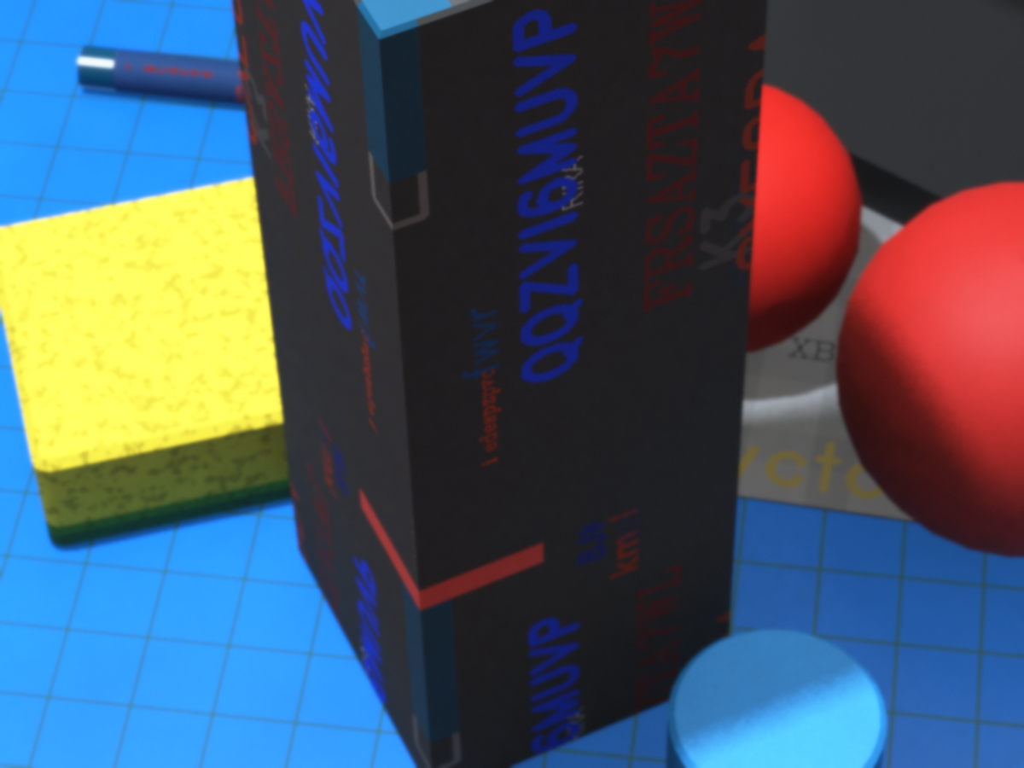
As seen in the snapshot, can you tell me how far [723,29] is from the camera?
0.49m

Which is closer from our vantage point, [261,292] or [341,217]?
[341,217]

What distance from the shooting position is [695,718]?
22.87 inches

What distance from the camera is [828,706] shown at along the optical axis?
1.910 ft

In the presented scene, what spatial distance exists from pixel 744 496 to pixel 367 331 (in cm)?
16.2

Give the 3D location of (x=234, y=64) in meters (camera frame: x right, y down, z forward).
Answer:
(-0.068, -0.078, 0.749)

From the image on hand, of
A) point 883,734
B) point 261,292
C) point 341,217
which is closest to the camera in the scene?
point 341,217

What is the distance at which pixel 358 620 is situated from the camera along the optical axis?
0.63m

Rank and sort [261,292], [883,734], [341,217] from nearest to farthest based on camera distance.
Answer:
1. [341,217]
2. [883,734]
3. [261,292]

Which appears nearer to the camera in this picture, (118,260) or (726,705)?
(726,705)

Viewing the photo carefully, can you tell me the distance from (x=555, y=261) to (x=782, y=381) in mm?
185

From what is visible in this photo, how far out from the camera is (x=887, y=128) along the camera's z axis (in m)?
0.72

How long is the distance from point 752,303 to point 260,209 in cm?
13.1

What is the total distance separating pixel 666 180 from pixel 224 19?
283mm

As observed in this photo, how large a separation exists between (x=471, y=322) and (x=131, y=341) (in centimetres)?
16.6

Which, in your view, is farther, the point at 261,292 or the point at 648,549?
the point at 261,292

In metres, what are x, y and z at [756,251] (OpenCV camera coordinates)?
(0.052, -0.028, 0.658)

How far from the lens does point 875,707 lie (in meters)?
0.58

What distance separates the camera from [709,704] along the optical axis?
1.913ft

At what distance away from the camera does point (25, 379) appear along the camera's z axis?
66.1 cm

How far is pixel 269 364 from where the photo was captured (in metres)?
0.66

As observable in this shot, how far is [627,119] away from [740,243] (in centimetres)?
4.7

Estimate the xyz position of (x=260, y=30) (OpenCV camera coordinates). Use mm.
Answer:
(-43, -61, 529)
